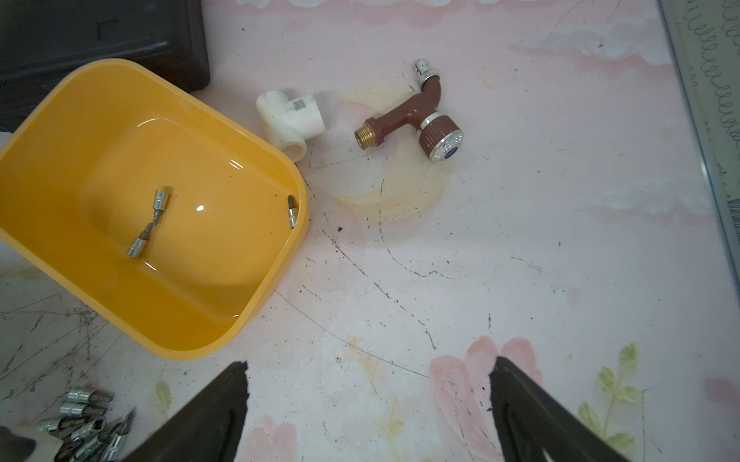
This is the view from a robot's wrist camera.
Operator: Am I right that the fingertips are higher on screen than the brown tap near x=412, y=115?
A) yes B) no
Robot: B)
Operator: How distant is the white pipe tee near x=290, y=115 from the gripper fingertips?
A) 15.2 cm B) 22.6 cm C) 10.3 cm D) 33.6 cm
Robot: B)
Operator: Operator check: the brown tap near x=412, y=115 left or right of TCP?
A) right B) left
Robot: A)
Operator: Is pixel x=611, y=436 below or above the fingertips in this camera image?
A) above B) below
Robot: B)
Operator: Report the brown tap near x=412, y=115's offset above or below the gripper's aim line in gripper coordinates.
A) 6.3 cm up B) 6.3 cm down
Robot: A)
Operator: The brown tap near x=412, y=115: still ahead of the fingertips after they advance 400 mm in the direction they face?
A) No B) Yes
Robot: A)
